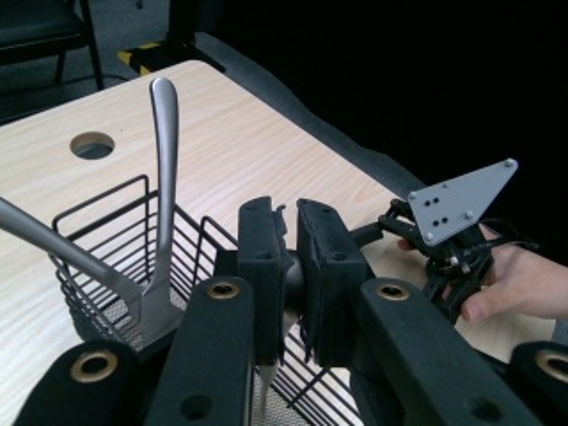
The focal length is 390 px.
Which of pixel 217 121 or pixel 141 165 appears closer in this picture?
pixel 141 165

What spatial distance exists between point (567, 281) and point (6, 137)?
583 millimetres

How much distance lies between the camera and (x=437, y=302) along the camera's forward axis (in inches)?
13.96

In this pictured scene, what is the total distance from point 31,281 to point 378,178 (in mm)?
1203

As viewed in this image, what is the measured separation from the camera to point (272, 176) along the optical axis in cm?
47.9

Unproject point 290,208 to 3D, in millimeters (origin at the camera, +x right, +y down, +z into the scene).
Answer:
(6, -5, 451)

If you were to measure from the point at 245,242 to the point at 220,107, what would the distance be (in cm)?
48.9

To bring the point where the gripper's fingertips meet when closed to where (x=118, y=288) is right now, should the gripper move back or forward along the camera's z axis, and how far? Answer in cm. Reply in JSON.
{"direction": "forward", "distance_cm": 11.2}

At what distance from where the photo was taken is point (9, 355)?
27.8 cm

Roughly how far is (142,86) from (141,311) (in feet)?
1.299

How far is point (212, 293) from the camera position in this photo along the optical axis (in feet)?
0.226

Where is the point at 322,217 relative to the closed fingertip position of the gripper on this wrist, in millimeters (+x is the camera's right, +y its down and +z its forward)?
(8, -5, -14)

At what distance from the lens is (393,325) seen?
64 millimetres

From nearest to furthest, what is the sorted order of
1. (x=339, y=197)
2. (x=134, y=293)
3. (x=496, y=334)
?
(x=134, y=293), (x=496, y=334), (x=339, y=197)

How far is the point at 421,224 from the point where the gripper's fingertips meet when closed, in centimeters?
23.0

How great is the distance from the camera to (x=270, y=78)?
1.654 meters

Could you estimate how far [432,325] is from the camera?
6.4 centimetres

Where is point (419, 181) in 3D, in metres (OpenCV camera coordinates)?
(0.489, -0.113, 1.438)

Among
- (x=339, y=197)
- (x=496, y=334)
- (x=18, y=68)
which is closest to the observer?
(x=496, y=334)

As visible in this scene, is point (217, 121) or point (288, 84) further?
point (288, 84)

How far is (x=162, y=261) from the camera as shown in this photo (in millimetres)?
240

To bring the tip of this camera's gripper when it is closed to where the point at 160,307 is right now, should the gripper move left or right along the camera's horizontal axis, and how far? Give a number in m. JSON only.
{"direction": "left", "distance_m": 0.082}

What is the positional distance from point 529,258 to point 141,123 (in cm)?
44.8

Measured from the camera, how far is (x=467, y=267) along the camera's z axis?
1.045 feet

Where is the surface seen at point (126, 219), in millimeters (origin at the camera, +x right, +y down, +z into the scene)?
(-162, 6, 383)

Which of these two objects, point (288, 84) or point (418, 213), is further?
point (288, 84)
